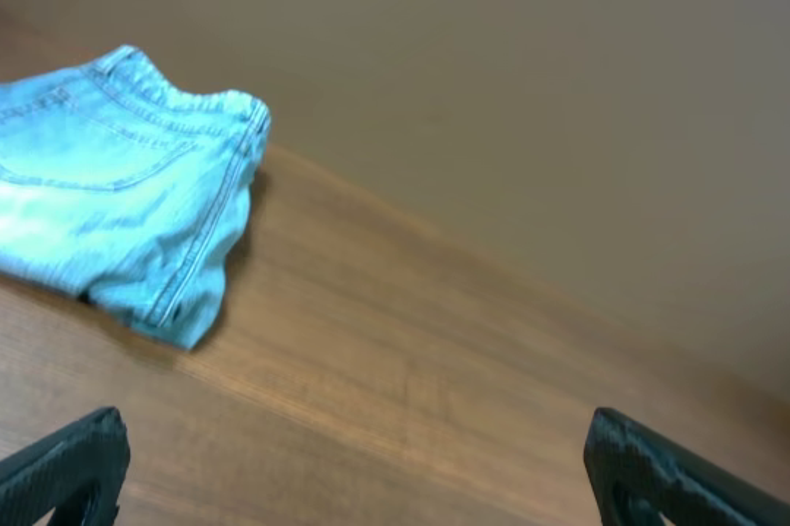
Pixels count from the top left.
Calculate the end-effector-frame translation, excluding approach, that aligns the gripper with the stitched pocket at (35,143). Roughly is fine.
Roughly 24 cm to the left and 0 cm up.
Distance between end-effector fingertips and the denim at (72,170)? Roughly is fine.
32 cm from the fingertips.
how far ahead along the gripper direction is the stitched pocket at (35,143)
Roughly is fine.
Roughly 27 cm.
